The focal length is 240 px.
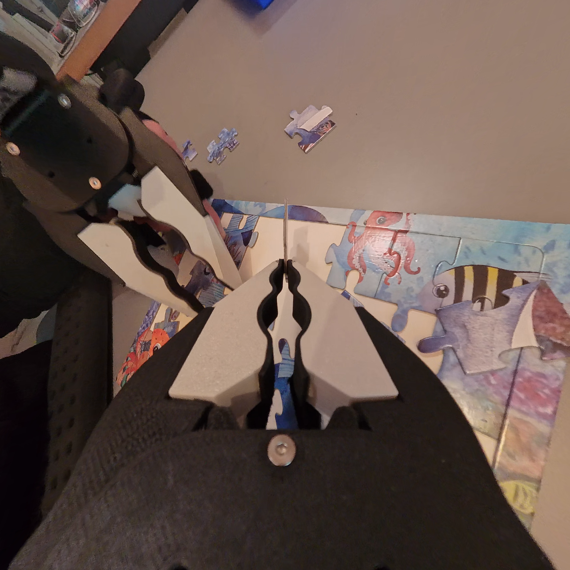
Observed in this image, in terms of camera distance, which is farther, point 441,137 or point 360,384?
point 441,137

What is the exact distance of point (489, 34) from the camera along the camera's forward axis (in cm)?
16.4

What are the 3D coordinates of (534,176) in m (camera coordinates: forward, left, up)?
(0.128, -0.134, 0.058)

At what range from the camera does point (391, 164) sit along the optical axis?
171 millimetres

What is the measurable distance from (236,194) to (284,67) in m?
0.163

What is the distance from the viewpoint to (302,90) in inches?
9.62

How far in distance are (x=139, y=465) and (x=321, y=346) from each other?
5.4 centimetres

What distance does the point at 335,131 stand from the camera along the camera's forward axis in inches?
8.13

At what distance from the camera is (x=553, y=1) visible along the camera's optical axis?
0.492 ft

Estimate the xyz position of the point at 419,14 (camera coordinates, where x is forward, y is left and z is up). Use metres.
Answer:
(0.200, -0.112, 0.226)

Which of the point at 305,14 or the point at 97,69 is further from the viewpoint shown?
the point at 97,69

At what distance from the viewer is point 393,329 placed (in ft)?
0.455

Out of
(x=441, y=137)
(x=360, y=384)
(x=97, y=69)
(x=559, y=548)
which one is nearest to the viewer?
(x=360, y=384)

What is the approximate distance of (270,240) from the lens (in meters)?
0.206

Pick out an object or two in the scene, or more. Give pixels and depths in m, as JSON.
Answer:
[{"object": "puzzle tray", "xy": [311, 246], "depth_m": 0.184}]

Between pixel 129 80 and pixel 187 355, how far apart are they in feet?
0.687

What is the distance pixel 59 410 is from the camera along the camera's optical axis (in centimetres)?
24.8
